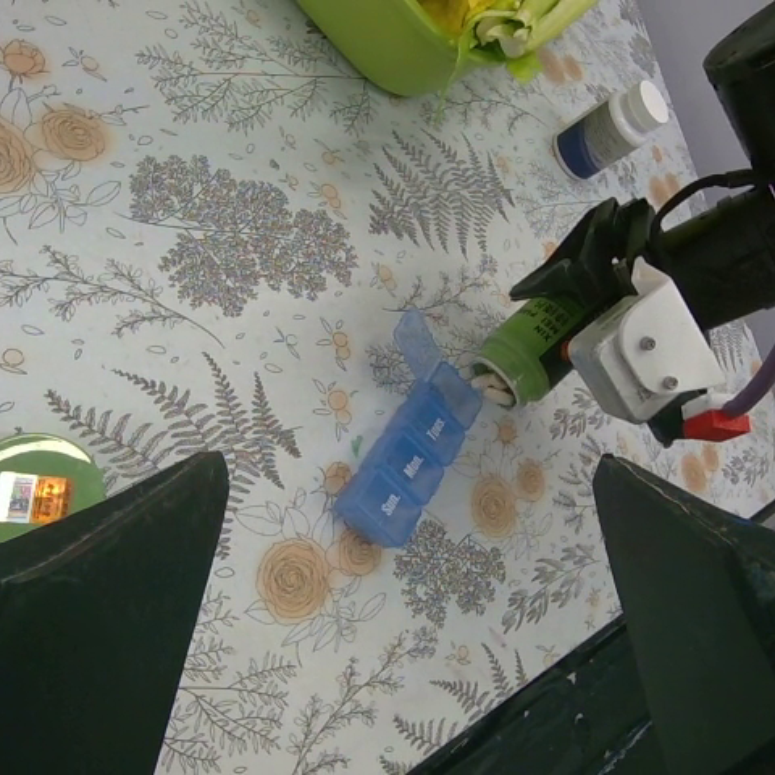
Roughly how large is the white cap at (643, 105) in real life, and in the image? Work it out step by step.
Physical size: about 3.6 cm
Endpoints: (635, 88), (655, 128)
Size in pixels = sqrt((655 - 635)^2 + (128 - 88)^2) = 45 px
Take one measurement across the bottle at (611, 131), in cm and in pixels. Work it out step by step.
Physical size: about 4.5 cm
Endpoints: (597, 107), (626, 154)
Size in pixels = sqrt((626 - 597)^2 + (154 - 107)^2) = 55 px
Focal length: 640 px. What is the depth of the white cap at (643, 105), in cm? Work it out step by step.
Depth = focal length * physical size / size in pixels = 640 * 3.6 / 45 = 51.2 cm
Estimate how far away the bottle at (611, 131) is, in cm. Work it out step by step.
Depth = focal length * physical size / size in pixels = 640 * 4.5 / 55 = 52.4 cm
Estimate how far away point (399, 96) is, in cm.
44.9
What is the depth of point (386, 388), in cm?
37.7
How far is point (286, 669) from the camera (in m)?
0.30
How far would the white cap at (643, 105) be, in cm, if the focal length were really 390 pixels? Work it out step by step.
Depth = focal length * physical size / size in pixels = 390 * 3.6 / 45 = 31.2 cm
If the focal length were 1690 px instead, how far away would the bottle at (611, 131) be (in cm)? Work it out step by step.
Depth = focal length * physical size / size in pixels = 1690 * 4.5 / 55 = 138.3 cm
